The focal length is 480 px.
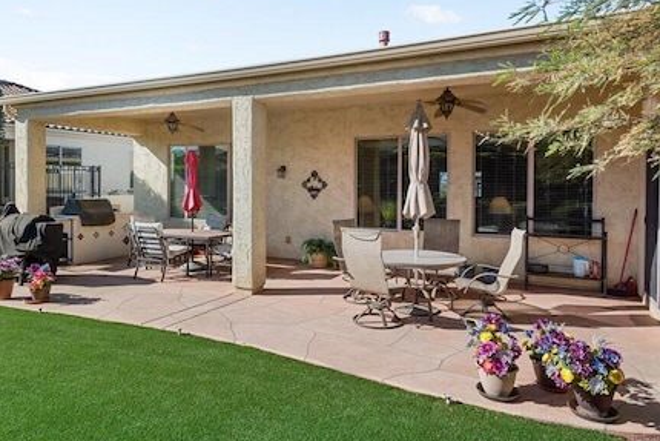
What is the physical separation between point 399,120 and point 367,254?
15.0 ft

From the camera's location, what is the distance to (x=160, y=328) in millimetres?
5879

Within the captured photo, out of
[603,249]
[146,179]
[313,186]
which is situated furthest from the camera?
[146,179]

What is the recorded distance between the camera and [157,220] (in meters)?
12.5

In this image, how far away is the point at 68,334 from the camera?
18.3 ft

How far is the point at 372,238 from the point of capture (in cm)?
582

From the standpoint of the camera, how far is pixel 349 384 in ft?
14.2

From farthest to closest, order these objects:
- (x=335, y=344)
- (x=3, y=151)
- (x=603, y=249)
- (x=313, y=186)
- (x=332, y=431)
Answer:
(x=3, y=151) → (x=313, y=186) → (x=603, y=249) → (x=335, y=344) → (x=332, y=431)

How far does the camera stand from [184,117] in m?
11.8

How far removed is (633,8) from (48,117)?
10334 mm

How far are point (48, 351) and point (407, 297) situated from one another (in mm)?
4885

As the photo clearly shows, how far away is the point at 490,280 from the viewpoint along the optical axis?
8.02 meters

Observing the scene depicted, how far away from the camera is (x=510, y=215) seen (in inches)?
347

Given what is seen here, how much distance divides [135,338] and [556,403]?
4.25 metres

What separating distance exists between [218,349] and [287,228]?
6.04m

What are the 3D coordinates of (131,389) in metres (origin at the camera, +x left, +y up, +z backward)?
(1.68, -1.42, -4.13)

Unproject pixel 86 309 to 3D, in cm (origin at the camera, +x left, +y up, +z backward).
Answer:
(336, -122, -667)

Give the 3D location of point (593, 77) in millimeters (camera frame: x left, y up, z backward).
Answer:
(-1272, 695, -2336)

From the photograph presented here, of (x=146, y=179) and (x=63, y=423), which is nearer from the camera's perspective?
(x=63, y=423)

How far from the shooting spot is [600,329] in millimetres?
6064

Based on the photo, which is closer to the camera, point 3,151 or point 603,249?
point 603,249

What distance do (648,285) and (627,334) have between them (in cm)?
177

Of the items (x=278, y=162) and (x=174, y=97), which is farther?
(x=278, y=162)
